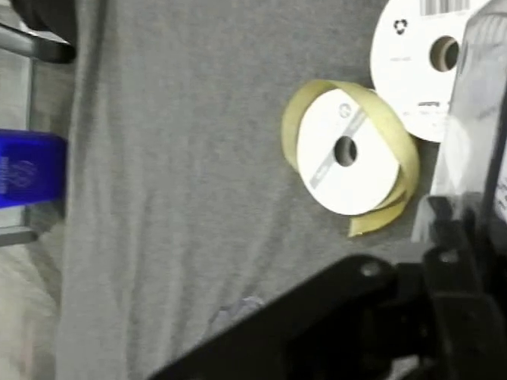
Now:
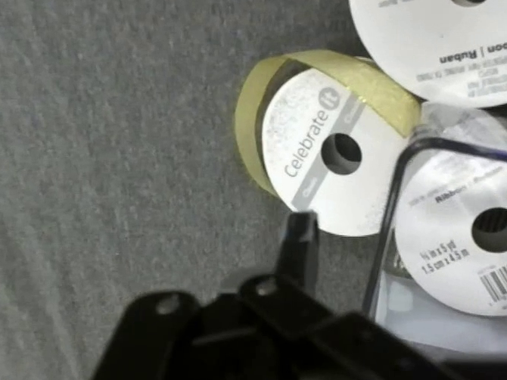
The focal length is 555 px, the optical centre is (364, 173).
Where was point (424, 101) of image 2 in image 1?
[404, 125]
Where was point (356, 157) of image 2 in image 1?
[353, 155]
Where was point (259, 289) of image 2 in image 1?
on the gripper
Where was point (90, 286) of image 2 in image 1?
[162, 212]
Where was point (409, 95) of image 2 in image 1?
[396, 118]
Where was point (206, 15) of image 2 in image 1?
[291, 39]
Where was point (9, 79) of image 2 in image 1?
[160, 52]
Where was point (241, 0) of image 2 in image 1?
[313, 34]
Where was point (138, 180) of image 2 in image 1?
[216, 141]
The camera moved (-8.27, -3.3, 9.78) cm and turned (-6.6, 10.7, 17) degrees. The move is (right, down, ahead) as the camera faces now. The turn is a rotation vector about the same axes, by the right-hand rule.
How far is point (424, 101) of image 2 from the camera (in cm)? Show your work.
Match in image 1: (404, 125)
Lens distortion: small
Corrected for the turn = (404, 125) rotated by (6.6, -10.7, -17) degrees = (275, 66)
Disparity in x = 275 − 424 = -149 px
Pixels from centre = 275 − 364 = -89 px
Depth = (focal length × move right − pixels from centre × move ahead) ÷ disparity = (555 × (-8.27) − (-89) × 9.78) ÷ (-149) = (-4589.85 − (-870.42)) ÷ (-149) = -3719.43 ÷ (-149) = 25.0 cm
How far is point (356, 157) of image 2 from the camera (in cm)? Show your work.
Match in image 1: (353, 155)
Lens distortion: small
Corrected for the turn = (353, 155) rotated by (6.6, -10.7, -17) degrees = (234, 110)
Disparity in x = 234 − 356 = -122 px
Pixels from centre = 234 − 364 = -130 px
Depth = (focal length × move right − pixels from centre × move ahead) ÷ disparity = (555 × (-8.27) − (-130) × 9.78) ÷ (-122) = (-4589.85 − (-1271.4)) ÷ (-122) = -3318.45 ÷ (-122) = 27.2 cm
